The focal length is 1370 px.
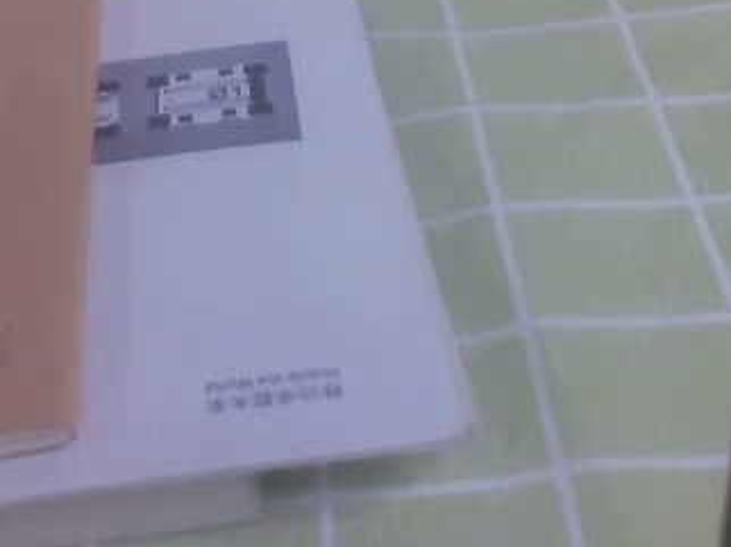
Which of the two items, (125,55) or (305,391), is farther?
(125,55)

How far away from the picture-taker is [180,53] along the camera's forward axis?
36.0cm

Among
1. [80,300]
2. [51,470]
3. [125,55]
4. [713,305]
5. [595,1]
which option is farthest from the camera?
[595,1]

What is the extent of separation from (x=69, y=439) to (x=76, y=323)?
0.029 metres

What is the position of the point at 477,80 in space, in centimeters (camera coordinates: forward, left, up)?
(37.6, -3.1, 5.3)

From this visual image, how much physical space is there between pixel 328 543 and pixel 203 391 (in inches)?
1.52

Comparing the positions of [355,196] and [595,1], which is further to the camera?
[595,1]

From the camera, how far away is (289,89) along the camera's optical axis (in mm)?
347

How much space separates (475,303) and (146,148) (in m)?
0.088

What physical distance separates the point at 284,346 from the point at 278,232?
1.40 inches

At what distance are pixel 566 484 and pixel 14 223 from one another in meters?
0.133

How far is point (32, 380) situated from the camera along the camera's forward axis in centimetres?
27.0

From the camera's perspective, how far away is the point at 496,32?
39.3 cm

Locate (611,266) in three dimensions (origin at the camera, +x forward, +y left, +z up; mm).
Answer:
(320, -57, 2)

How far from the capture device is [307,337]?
0.283 metres

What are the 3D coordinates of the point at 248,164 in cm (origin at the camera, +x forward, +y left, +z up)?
(32.5, 2.8, 2.6)

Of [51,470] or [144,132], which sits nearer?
[51,470]

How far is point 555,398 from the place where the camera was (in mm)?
292

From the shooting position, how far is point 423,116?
366 mm

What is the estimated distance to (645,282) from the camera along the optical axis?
0.315 meters

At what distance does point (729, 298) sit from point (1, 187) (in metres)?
0.167

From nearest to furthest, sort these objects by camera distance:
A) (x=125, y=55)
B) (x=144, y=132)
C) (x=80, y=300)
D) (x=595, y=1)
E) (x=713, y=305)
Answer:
(x=80, y=300) → (x=713, y=305) → (x=144, y=132) → (x=125, y=55) → (x=595, y=1)

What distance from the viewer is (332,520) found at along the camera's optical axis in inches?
10.77
